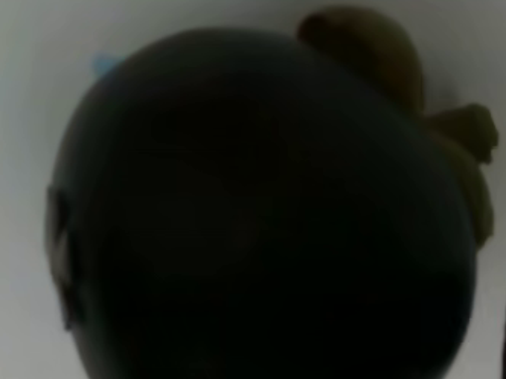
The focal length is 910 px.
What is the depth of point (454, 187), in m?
0.128
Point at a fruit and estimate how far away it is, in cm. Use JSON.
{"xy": [265, 274], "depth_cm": 11.1}
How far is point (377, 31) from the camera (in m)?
0.133
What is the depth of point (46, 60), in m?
0.169
